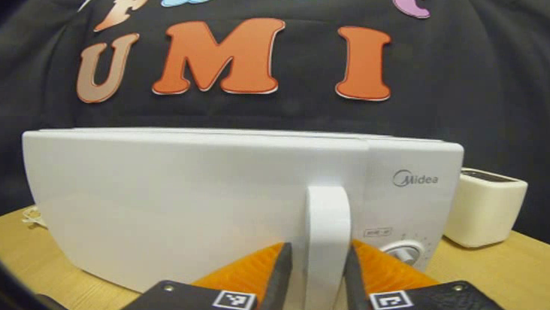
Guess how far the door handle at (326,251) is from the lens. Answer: The depth at the door handle at (326,251) is 0.112 m.
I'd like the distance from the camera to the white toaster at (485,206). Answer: The white toaster at (485,206) appears at a camera distance of 0.259 m.
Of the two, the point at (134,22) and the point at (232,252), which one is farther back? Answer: Of the pair the point at (134,22) and the point at (232,252), the one farther out is the point at (134,22).
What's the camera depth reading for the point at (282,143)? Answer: The distance from the camera to the point at (282,143) is 0.124 m.
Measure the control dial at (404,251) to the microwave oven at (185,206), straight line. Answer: The distance from the control dial at (404,251) to the microwave oven at (185,206) is 0.150 m.
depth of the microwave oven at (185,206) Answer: From where the picture was taken, the microwave oven at (185,206) is about 0.137 m away.
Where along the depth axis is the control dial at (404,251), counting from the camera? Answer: Along the camera's viewing axis, the control dial at (404,251) is 0.138 m out.
